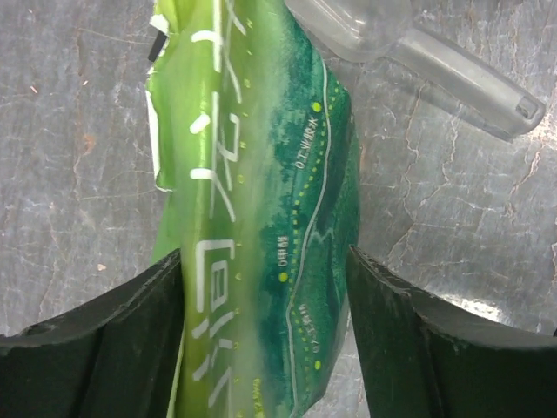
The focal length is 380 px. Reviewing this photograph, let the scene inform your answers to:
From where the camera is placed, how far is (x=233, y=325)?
0.424ft

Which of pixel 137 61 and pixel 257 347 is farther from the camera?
pixel 137 61

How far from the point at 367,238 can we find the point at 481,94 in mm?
132

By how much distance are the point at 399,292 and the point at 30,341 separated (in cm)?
8.2

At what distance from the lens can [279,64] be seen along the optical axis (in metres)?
0.157

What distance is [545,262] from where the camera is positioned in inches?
10.97

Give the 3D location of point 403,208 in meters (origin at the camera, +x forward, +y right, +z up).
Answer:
(0.302, 0.100, 0.000)

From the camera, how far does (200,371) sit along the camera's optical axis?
0.112 m

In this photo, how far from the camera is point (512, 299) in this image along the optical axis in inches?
11.21

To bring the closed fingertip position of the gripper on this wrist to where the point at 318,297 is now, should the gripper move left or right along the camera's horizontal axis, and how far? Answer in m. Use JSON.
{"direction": "right", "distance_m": 0.024}

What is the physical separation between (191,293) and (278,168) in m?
0.065

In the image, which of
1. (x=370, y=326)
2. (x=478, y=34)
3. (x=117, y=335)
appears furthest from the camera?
(x=478, y=34)

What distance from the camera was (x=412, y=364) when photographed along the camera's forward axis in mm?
82

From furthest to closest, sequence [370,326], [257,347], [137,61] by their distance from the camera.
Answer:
[137,61]
[257,347]
[370,326]

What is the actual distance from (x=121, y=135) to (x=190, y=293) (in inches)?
11.65

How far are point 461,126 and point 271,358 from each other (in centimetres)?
23.3

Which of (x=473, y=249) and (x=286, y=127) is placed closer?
(x=286, y=127)

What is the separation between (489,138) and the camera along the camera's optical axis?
0.285 metres

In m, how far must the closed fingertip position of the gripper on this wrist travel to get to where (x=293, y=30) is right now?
0.099

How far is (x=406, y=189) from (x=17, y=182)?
1.299 ft

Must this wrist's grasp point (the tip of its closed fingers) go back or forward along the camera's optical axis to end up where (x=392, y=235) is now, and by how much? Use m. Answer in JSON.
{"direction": "forward", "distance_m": 0.155}

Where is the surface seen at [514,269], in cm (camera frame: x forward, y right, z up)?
(28.4, 17.8, -4.6)

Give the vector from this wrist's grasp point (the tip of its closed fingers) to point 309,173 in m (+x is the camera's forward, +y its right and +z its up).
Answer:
(0.022, 0.018, 0.035)

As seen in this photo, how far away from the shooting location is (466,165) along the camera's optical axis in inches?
11.40

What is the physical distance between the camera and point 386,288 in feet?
0.331

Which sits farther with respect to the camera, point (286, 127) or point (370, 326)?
point (286, 127)

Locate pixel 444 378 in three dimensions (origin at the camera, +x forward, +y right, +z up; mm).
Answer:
(67, 30, -30)
